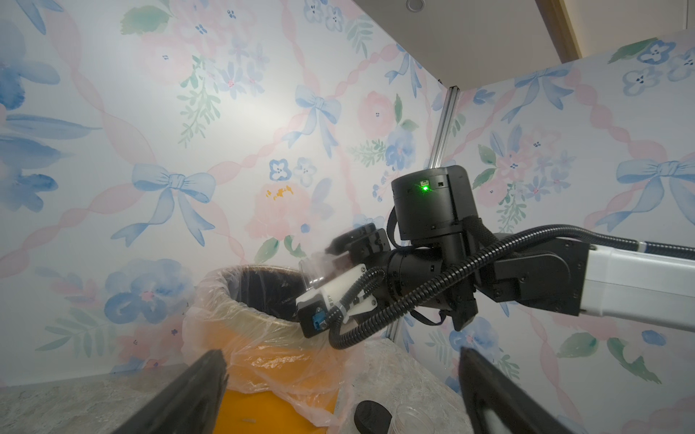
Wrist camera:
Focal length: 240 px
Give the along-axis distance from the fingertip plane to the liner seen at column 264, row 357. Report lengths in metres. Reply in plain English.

Along where the gripper points, the separation between its tips and the liner seen at column 264, row 357 is 0.111 m.

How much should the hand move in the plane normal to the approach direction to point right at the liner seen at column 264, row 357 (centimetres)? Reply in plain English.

In the gripper's frame, pointing the fingers straight at the liner seen at column 264, row 357 calls for a shift of 8.5 cm to the left and 15.5 cm down.

